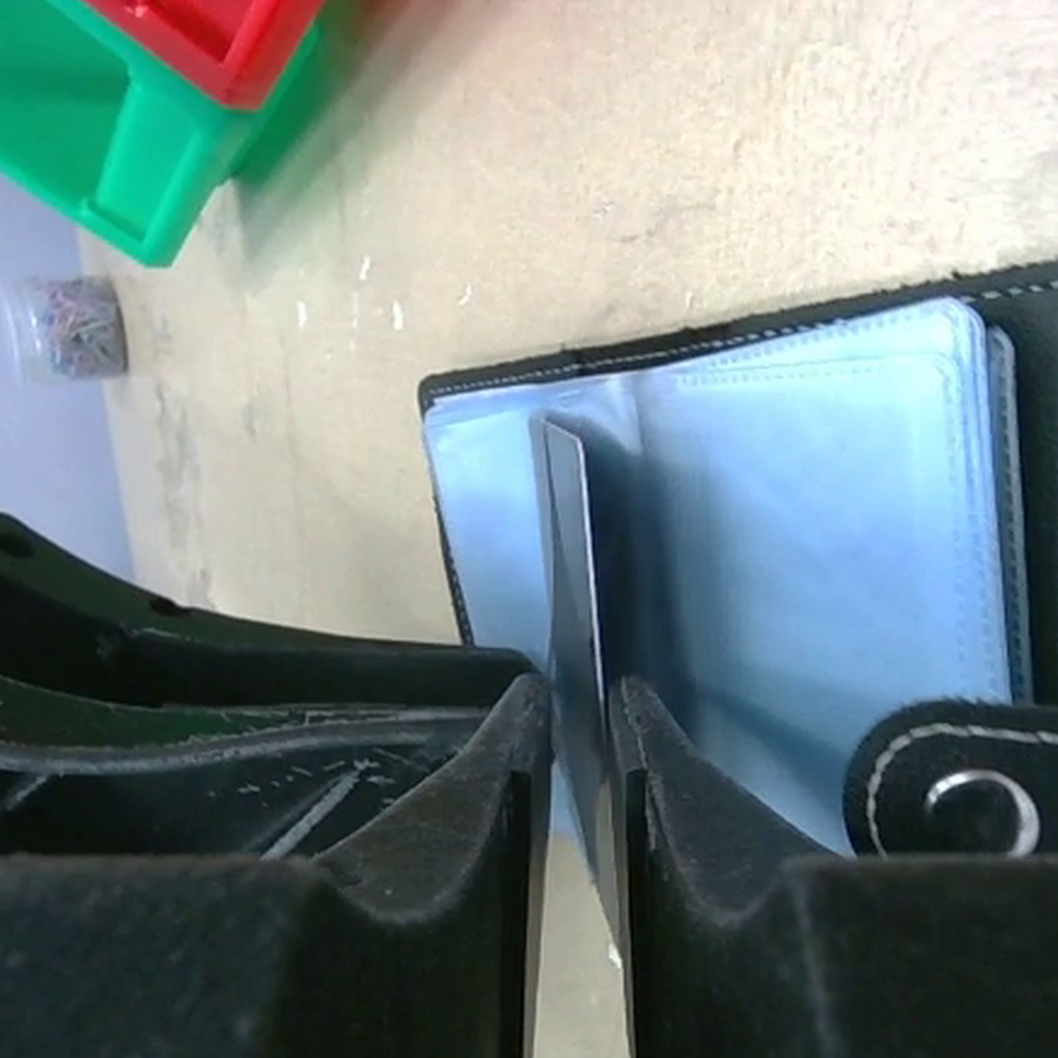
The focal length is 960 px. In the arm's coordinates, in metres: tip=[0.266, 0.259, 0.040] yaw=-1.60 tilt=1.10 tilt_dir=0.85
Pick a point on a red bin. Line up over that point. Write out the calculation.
Red bin: pixel (226, 44)
Spot straight below the gripper: (720, 657)
Offset right in the image ≈ -0.117 m
Offset up in the image ≈ 0.114 m
Image right, in the arm's axes = (cos(yaw), sin(yaw)) = (cos(-1.60), sin(-1.60)) = (-0.029, -1.000)
Image up, in the arm's axes = (-sin(yaw), cos(yaw)) = (1.000, -0.029)
Move = offset right · image right + offset up · image up = -0.117 · (-0.029, -1.000) + 0.114 · (1.000, -0.029) = (0.117, 0.114) m
New position = tip + move = (0.266, 0.259) + (0.117, 0.114) = (0.383, 0.373) m
Length of the move = √(0.117² + 0.114²) = 0.163 m
Lined up already (within 0.02 m)? 0.163 ≥ 0.02, so no
